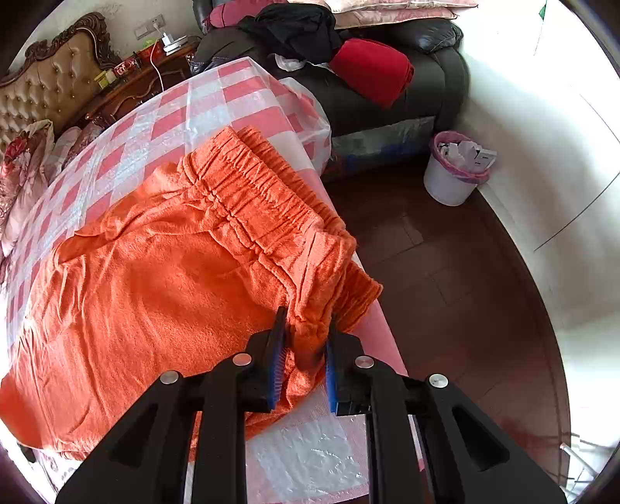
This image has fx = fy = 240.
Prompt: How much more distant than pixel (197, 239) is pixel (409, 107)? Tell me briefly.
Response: Around 45.0 centimeters deeper.

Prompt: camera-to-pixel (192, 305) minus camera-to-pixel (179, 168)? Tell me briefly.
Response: Approximately -2.2 centimeters.

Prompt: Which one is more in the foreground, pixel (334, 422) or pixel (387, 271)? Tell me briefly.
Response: It's pixel (334, 422).

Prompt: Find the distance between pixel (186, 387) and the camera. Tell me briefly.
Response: Roughly 6.3 centimeters.

